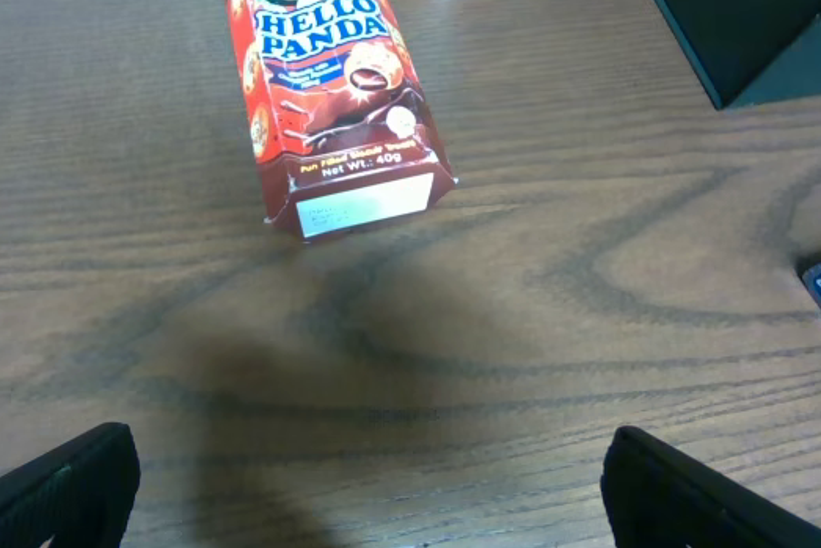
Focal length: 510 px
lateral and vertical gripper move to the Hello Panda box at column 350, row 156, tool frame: Left by 0.5 cm, up by 2.6 cm.
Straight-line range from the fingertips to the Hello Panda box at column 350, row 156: 12.4 cm.
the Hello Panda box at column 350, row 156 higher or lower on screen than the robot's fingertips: Higher.
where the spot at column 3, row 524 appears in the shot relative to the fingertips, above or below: Below.
